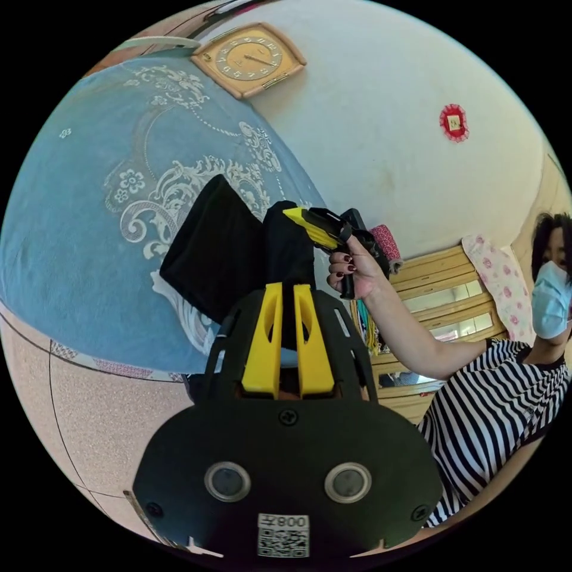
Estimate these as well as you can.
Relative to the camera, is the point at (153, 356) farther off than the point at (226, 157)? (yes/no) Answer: no
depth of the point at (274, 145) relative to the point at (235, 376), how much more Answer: 0.522 m
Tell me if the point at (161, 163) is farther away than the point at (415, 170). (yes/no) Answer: no
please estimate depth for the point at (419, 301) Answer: 1.505 m
